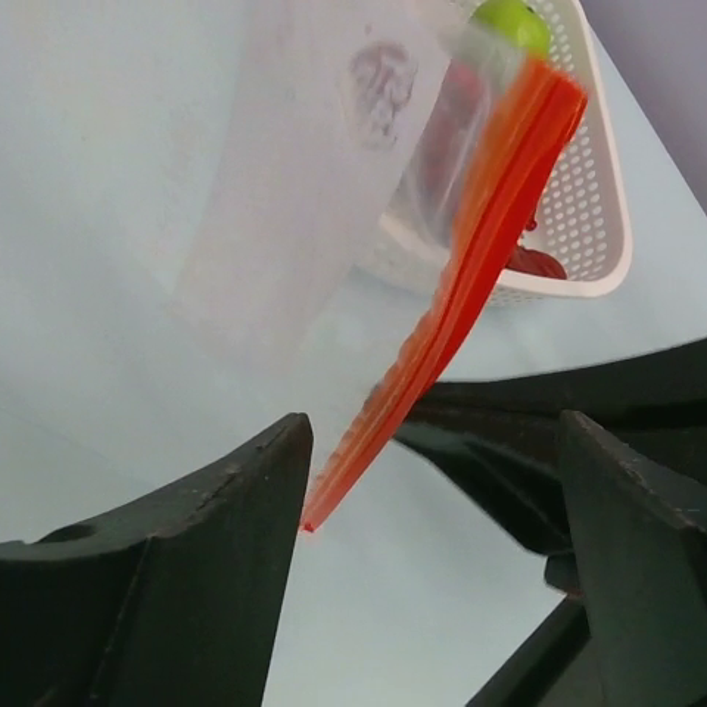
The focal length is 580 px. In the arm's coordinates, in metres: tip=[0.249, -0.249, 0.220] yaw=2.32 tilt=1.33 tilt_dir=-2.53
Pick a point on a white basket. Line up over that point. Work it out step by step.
White basket: pixel (584, 229)
Where the gripper would land: (383, 437)
Error right in the picture ~ 0.244 m
Error up in the picture ~ 0.243 m
Picture right, in the arm's axes = (cos(yaw), sin(yaw)) = (cos(2.32), sin(2.32)) = (-0.681, 0.732)
Picture up, in the arm's axes = (-sin(yaw), cos(yaw)) = (-0.732, -0.681)
Move = error right * picture right + error up * picture up = 0.244 * (-0.681, 0.732) + 0.243 * (-0.732, -0.681) = (-0.344, 0.013) m
Target = tip + move = (0.249, -0.249) + (-0.344, 0.013) = (-0.095, -0.236) m
Distance to move = sqrt((-0.344)**2 + 0.013**2) = 0.344 m
Lined up before moving (within 0.02 m)? 0.344 >= 0.02, so no
